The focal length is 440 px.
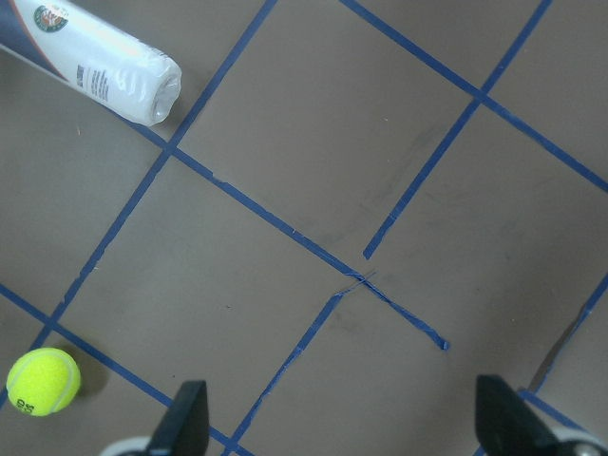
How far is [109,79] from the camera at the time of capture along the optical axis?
0.403 metres

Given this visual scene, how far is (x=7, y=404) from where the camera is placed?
0.494 meters

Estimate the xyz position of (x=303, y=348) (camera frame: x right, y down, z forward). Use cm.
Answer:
(-0.2, 13.1, 48.9)

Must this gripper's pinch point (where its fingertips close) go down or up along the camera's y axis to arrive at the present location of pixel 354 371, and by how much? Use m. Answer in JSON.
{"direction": "down", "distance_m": 0.101}

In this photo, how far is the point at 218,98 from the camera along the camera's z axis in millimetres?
474

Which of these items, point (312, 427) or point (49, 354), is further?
point (312, 427)

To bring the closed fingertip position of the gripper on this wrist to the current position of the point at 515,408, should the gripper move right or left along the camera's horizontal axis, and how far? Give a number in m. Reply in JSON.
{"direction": "right", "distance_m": 0.046}

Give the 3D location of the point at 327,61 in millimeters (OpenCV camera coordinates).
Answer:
(24, -180, 471)

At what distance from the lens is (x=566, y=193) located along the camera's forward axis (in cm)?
47.8

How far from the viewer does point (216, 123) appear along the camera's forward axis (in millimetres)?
476

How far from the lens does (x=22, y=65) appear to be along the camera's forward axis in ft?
1.551

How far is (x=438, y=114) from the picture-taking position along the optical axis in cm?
47.4

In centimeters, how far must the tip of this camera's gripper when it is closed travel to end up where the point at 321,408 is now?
36.2

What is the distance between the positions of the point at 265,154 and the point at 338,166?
0.263 ft

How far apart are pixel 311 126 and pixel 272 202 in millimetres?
92

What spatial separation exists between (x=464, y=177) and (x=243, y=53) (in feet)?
0.891

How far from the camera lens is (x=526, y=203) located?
479mm

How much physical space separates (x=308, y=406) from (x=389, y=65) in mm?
384

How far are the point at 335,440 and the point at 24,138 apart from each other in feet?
1.568

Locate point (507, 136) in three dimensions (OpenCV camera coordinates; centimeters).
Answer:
(21.8, -10.1, 47.5)

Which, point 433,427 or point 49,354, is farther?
point 433,427

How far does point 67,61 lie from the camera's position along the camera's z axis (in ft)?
1.325

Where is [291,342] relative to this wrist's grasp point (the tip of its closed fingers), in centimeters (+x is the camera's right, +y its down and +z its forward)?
(-2.8, 6.7, 32.8)

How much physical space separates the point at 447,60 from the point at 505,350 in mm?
323
